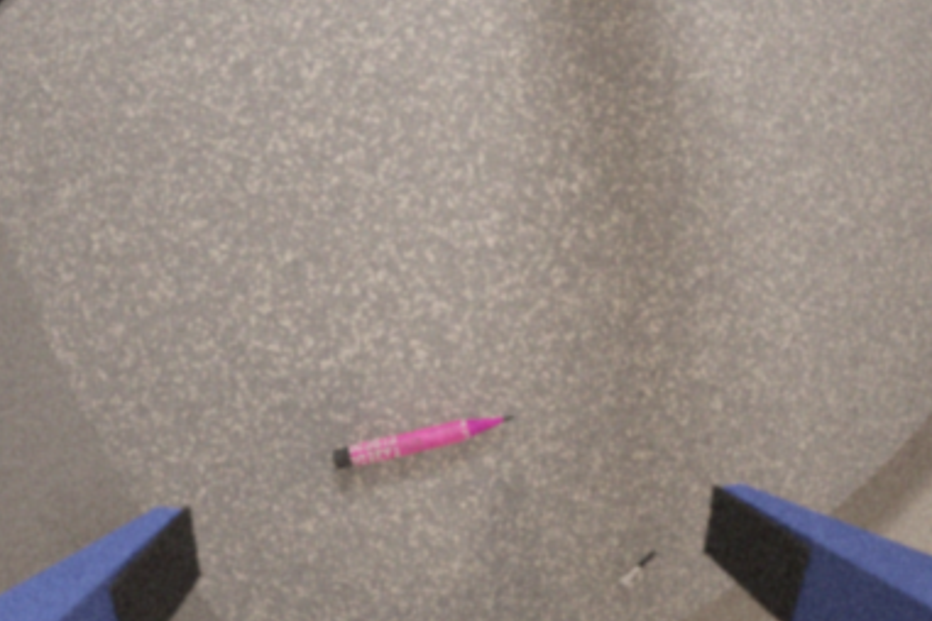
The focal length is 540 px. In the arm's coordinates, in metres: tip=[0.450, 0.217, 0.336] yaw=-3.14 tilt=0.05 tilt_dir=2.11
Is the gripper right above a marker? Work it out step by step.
Marker: pixel (412, 441)
Going straight down, the gripper lands at: (414, 351)
Offset right in the picture ≈ -0.003 m
Offset up in the picture ≈ -0.054 m
Picture right, in the arm's axes = (cos(yaw), sin(yaw)) = (cos(-3.14), sin(-3.14)) = (-1.000, -0.002)
Picture up, in the arm's axes = (-sin(yaw), cos(yaw)) = (0.002, -1.000)
Move = offset right · picture right + offset up · picture up = -0.003 · (-1.000, -0.002) + (-0.054) · (0.002, -1.000) = (0.003, 0.054) m
Goal = tip + move = (0.450, 0.217) + (0.003, 0.054) = (0.453, 0.271) m
Distance to move = √(0.003² + 0.054²) = 0.054 m
Lined up (within 0.02 m)? 0.054 ≥ 0.02, so no
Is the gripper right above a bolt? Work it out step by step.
Bolt: pixel (637, 568)
Going straight down, the gripper lands at: (414, 351)
Offset right in the picture ≈ 0.165 m
Offset up in the picture ≈ -0.172 m
Picture right, in the arm's axes = (cos(yaw), sin(yaw)) = (cos(-3.14), sin(-3.14)) = (-1.000, -0.002)
Picture up, in the arm's axes = (-sin(yaw), cos(yaw)) = (0.002, -1.000)
Move = offset right · picture right + offset up · picture up = 0.165 · (-1.000, -0.002) + (-0.172) · (0.002, -1.000) = (-0.165, 0.172) m
Goal = tip + move = (0.450, 0.217) + (-0.165, 0.172) = (0.285, 0.389) m
Distance to move = √((-0.165)² + 0.172²) = 0.238 m
Lined up (within 0.02 m)? 0.238 ≥ 0.02, so no
